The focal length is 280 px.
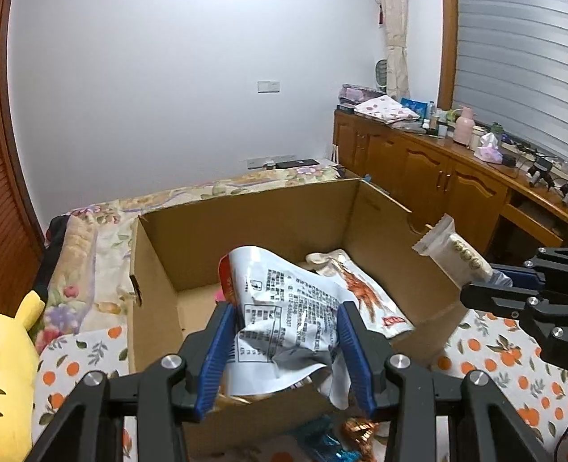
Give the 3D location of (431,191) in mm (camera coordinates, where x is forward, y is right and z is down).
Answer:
(1430, 857, -235)

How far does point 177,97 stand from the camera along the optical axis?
5.269ft

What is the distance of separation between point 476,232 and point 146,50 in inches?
87.91

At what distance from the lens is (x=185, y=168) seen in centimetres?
189.6

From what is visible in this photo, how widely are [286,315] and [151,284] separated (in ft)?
0.629

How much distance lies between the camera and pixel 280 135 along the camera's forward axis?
2.075 metres

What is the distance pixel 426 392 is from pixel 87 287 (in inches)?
32.89

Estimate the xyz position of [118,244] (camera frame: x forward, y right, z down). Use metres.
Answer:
(0.876, -0.605, 0.046)

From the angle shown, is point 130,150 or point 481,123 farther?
point 130,150

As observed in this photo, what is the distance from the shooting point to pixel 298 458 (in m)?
0.180

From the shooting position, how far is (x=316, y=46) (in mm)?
1771

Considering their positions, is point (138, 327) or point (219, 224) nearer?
point (138, 327)

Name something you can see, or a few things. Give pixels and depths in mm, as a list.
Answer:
- open cardboard box [156, 281]: 270 mm
- brown wrapper [358, 433]: 184 mm
- crumpled silver snack bag [286, 303]: 112 mm
- orange-print cloth [505, 370]: 227 mm
- blue wrapper [331, 451]: 171 mm

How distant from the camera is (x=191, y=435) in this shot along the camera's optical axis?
0.427 feet

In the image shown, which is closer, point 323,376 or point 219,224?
point 323,376

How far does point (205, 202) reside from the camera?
309 mm

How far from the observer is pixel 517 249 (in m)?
1.140

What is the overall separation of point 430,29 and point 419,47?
18.4 centimetres
